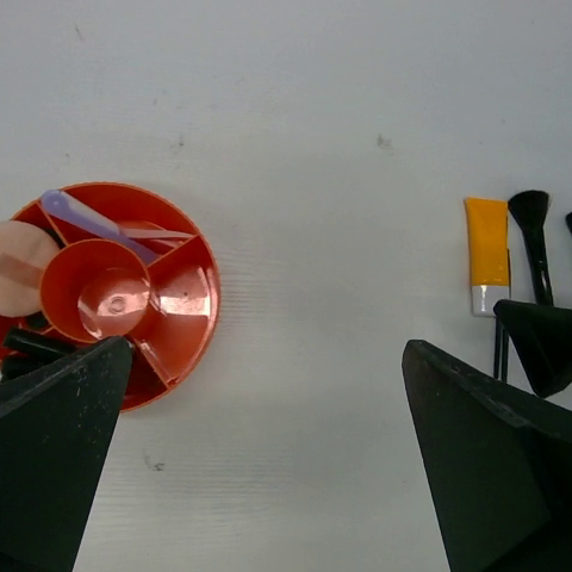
[request] If the gripper sweeps from the far right of the camera view to the far left, does it pass the pale pink puff at <2, 268> before or after passing its current position?
[reply] after
[request] Moving sideways at a steady speed, the pale pink puff at <2, 268> would exit the picture slowest by heading which way, right or left?
[reply] right
